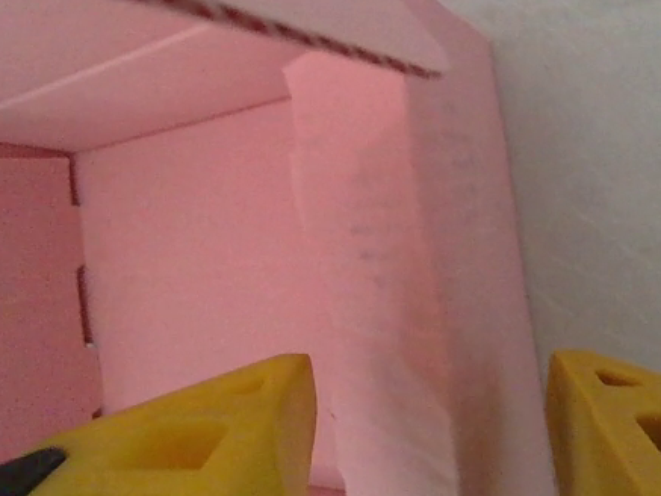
Lining up the fingers on the paper box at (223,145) means moving them 5.5 cm left and 0.5 cm up.
Measured from the camera, the paper box is 16.1 cm away.
